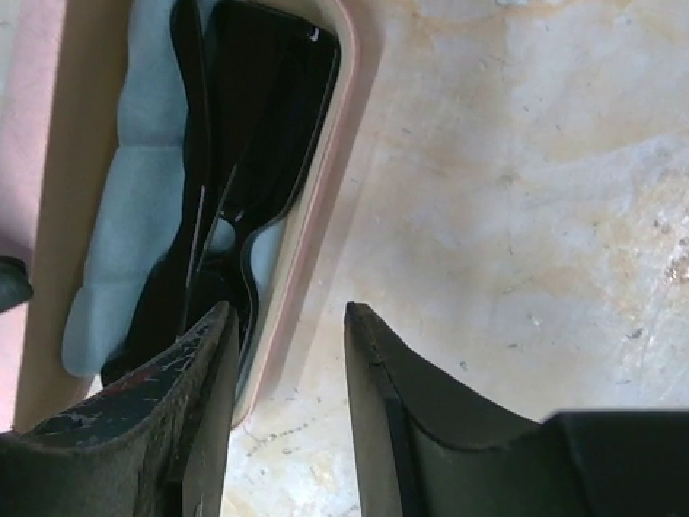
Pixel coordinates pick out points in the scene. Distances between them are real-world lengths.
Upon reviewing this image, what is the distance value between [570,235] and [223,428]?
0.361 feet

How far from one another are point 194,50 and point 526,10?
9.1 centimetres

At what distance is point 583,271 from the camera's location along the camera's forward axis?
16.8 cm

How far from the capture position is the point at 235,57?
16.0 centimetres

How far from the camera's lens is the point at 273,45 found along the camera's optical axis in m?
0.16

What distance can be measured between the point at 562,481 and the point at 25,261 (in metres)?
0.13

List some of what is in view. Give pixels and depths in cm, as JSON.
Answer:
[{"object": "light blue cloth", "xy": [127, 217], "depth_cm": 15.8}, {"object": "black sunglasses", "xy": [258, 101], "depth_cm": 16.2}, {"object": "case lid", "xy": [63, 101], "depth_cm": 12.0}]

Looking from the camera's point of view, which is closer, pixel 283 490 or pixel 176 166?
pixel 176 166

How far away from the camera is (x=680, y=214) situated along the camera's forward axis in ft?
0.51

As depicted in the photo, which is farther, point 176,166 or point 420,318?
point 420,318

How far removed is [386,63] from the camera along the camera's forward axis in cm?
16.9

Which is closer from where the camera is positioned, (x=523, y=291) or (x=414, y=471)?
(x=414, y=471)

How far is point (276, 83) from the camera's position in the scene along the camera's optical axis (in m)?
0.16

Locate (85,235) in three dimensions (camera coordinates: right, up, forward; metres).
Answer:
(-0.073, 0.007, 0.155)

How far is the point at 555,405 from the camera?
0.18 metres

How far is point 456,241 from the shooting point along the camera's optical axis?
177 millimetres

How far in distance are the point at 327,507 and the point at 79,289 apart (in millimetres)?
125

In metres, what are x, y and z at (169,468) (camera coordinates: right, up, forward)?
(-0.022, -0.027, 0.072)
